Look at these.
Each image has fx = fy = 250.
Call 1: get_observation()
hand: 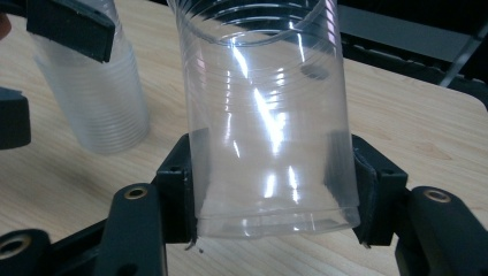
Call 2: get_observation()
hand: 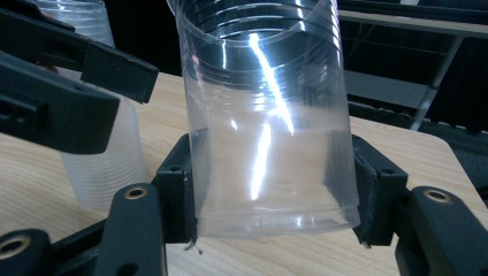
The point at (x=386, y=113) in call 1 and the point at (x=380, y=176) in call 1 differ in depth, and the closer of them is the point at (x=380, y=176) in call 1.
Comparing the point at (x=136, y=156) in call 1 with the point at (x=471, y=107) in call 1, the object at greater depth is the point at (x=471, y=107) in call 1.
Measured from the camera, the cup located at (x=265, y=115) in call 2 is 67 mm away.
